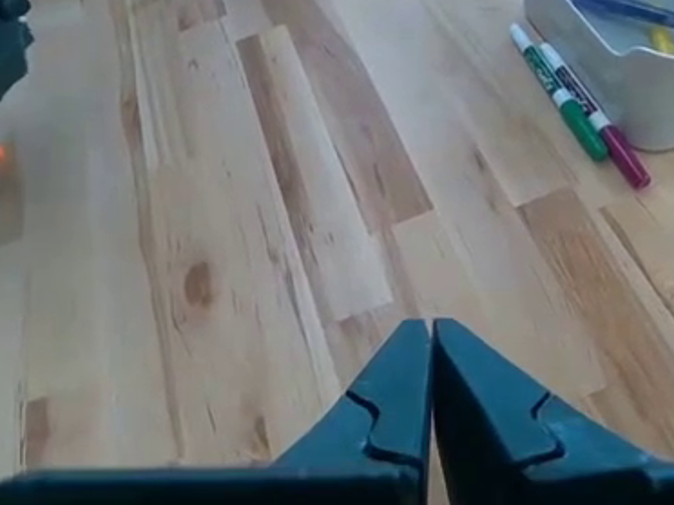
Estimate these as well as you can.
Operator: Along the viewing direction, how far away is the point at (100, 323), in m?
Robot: 0.372
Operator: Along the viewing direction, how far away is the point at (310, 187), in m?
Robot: 0.394
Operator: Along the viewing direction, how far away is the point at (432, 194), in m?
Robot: 0.369
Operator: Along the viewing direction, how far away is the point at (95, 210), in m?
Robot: 0.424
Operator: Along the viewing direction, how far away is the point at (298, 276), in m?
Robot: 0.359
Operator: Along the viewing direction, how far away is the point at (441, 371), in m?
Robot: 0.087
